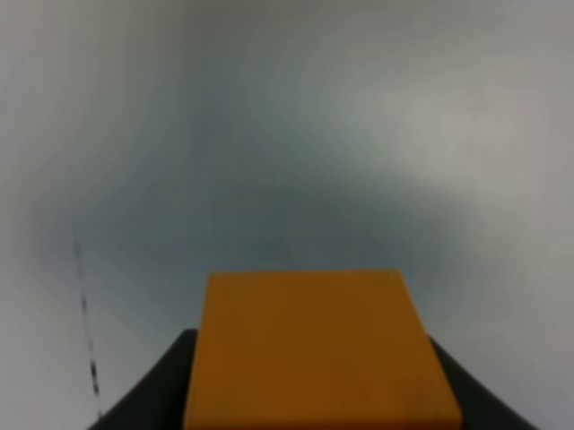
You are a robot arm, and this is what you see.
Could you tell me how far apart the spot at (244, 262) and the spot at (118, 327) really are? Answer in a sentence. Answer: The spot at (118, 327) lies at a distance from the spot at (244, 262) of about 6.0 cm.
What's the range from the camera to the spot at (206, 90)? Answer in a sentence. Answer: From the lens, the spot at (206, 90) is about 19.5 cm away.
Camera-to-spot at (363, 220) range? Answer in a sentence. Answer: In this image, the depth of the spot at (363, 220) is roughly 20.5 cm.
Find the depth of the spot at (244, 262). Answer in a sentence. Answer: The camera is separated from the spot at (244, 262) by 21.2 cm.
How far off is the spot at (118, 327) from whoever took this picture? Answer in a sentence. Answer: The estimated depth of the spot at (118, 327) from the camera is 22.3 cm.
How far is the spot at (206, 90) located from the spot at (367, 84)? Answer in a sentence. Answer: The real-world distance between the spot at (206, 90) and the spot at (367, 84) is approximately 5.7 cm.
Guess how far the spot at (367, 84) is from the lens. Answer in a sentence. Answer: In this image, the depth of the spot at (367, 84) is roughly 19.2 cm.
